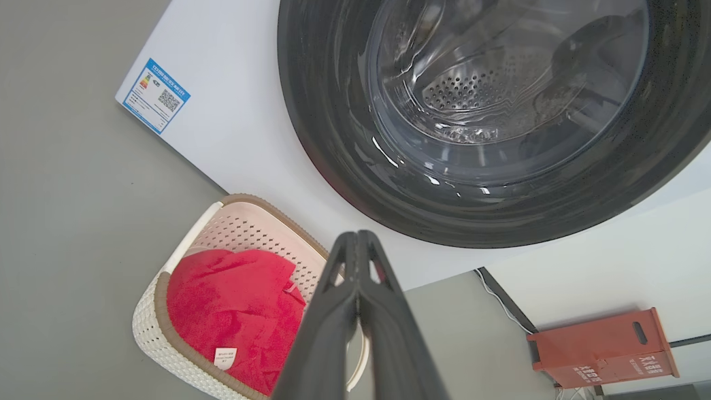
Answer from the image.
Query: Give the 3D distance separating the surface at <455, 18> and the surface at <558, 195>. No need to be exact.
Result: ~26 centimeters.
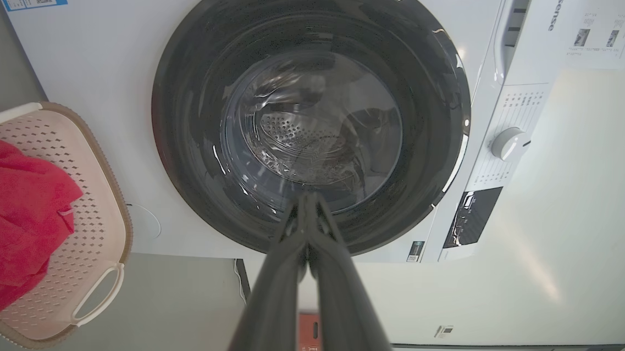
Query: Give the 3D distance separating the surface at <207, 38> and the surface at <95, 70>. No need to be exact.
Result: ~22 centimeters.
